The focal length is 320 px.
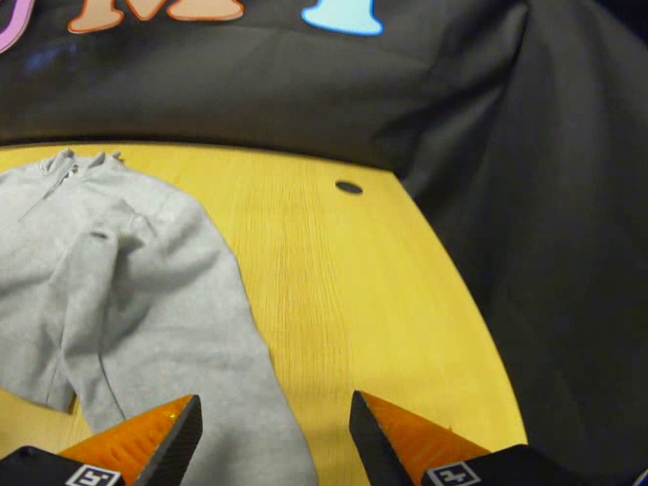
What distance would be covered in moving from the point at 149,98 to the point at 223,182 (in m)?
0.256

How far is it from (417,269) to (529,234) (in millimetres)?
316

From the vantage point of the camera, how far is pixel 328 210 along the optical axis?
1.436ft

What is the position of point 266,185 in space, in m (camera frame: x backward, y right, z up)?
(-0.454, -0.084, 0.099)

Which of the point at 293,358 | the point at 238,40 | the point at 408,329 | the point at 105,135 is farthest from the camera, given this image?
the point at 105,135

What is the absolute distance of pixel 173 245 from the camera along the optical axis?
0.891 feet

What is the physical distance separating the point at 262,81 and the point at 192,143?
7.65 inches

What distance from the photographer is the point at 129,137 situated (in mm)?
504

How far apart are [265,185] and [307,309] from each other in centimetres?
24.9

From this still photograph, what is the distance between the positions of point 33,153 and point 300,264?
2.219 feet

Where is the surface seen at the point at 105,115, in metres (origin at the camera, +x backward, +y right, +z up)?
(-0.451, -0.408, 0.301)

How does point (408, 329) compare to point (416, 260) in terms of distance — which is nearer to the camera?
point (408, 329)

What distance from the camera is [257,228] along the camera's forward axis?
0.365m

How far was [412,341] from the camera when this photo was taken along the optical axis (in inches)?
11.28

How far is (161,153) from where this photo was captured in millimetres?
480

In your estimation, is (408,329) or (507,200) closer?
(408,329)

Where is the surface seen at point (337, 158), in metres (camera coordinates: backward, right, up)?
(-0.600, 0.031, 0.189)

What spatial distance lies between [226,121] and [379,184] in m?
0.305

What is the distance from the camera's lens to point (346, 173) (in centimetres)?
56.0

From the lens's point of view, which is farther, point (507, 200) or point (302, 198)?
point (507, 200)

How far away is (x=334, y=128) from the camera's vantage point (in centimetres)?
54.8

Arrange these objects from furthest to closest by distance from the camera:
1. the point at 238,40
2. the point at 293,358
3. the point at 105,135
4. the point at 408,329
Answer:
the point at 105,135, the point at 238,40, the point at 408,329, the point at 293,358

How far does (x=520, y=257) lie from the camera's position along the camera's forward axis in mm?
524
